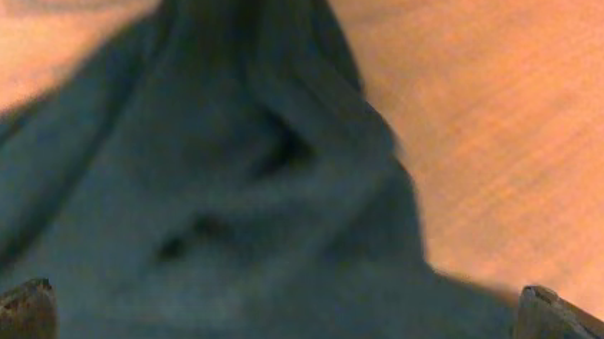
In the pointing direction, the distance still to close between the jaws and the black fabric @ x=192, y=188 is 9.5 cm.
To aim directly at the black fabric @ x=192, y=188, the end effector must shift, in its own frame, down.
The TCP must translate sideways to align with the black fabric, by 3.8 cm to the left.
